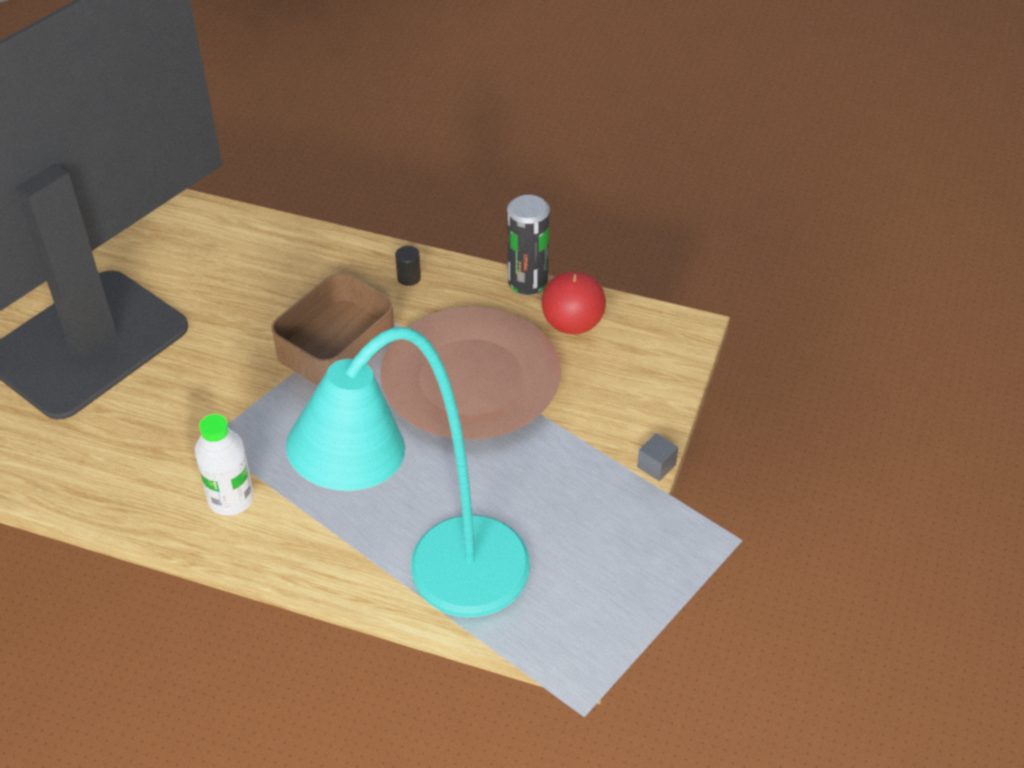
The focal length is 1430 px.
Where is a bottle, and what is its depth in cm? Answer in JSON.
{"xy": [223, 467], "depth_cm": 158.3}
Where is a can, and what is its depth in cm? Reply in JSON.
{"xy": [528, 244], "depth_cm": 181.3}
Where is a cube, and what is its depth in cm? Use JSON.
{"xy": [657, 457], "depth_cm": 165.9}
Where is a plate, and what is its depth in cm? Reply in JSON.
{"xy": [480, 369], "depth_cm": 179.2}
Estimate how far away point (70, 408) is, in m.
1.74
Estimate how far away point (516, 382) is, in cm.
177.7
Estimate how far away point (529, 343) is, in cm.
181.1
